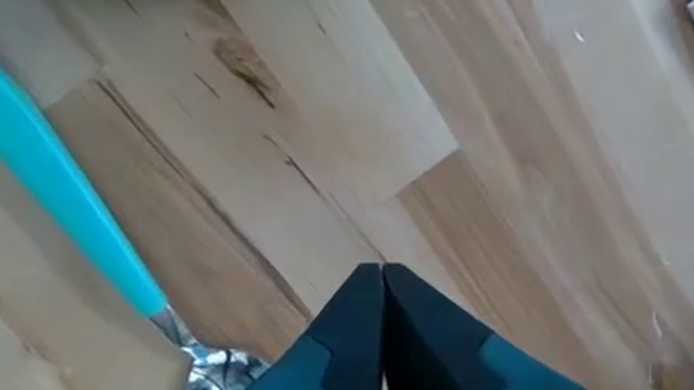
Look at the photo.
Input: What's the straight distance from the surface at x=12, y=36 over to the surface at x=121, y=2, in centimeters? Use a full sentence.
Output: A straight line from the surface at x=12, y=36 to the surface at x=121, y=2 would be 3.9 centimeters long.
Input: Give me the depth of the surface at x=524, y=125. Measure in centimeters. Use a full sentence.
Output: From the viewpoint of this photo, the surface at x=524, y=125 is 22.7 centimeters away.
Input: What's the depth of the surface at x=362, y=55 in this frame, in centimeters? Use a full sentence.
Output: Relative to the camera, the surface at x=362, y=55 sits at a depth of 20.9 centimeters.
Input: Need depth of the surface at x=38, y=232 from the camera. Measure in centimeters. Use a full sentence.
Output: The distance between the lens and the surface at x=38, y=232 is 20.1 centimeters.
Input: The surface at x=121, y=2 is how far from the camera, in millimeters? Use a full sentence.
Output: In camera coordinates, the surface at x=121, y=2 has a depth of 189 millimeters.
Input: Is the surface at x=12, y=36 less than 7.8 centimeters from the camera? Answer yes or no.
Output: no
